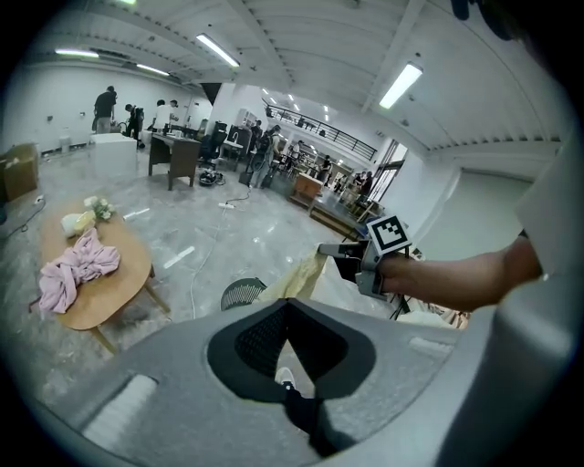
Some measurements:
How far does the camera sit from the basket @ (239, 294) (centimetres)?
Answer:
83
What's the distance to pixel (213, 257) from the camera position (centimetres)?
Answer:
116
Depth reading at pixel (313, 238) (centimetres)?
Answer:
229
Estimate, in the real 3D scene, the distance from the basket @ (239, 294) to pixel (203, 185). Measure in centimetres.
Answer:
225
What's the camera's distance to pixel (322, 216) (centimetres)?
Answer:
316
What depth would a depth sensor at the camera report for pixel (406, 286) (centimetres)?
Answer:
20
